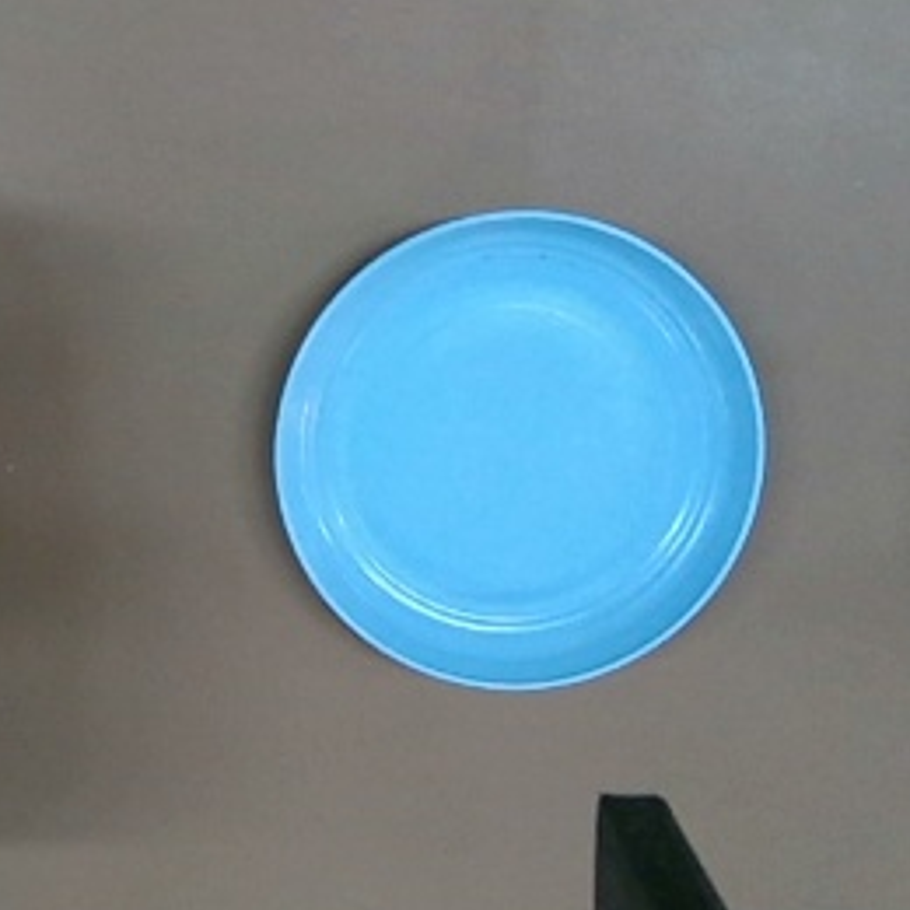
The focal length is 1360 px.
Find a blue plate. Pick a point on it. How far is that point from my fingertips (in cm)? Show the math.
Where the fingertips would meet: at (206, 832), depth ~ 16.4 cm
Blue plate: at (516, 460), depth ~ 56.4 cm
Ahead = object depth - fingertip depth = 56.4 - 16.4 = 40.0 cm
Right of the fingertips ~ 10.4 cm
Down from the fingertips ~ -0.4 cm
Straight-line distance = sqrt(ahead**2 + right**2 + down**2) = sqrt(40.0**2 + 10.4**2 + (-0.4)**2) = 41.3 cm
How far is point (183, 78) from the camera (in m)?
0.551
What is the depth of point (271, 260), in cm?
56.1
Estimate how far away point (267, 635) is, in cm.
58.1
